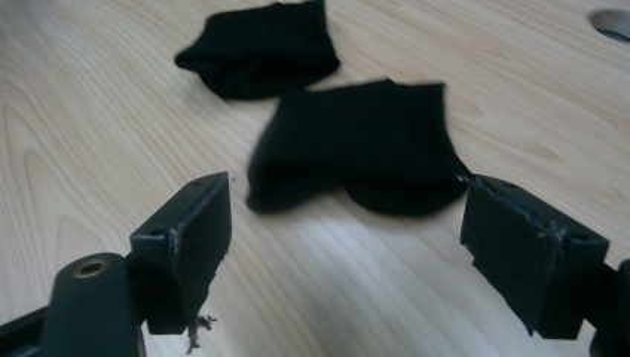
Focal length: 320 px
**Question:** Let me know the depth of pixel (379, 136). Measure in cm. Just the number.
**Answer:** 16.5

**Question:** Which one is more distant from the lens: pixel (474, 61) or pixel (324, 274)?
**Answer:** pixel (474, 61)

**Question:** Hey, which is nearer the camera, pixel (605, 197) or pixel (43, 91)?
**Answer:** pixel (605, 197)

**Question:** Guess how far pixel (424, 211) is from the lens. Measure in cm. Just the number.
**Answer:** 16.1

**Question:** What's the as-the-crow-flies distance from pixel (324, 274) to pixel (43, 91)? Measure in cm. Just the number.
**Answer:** 22.6

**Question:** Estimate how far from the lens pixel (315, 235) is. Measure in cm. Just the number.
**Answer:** 15.8

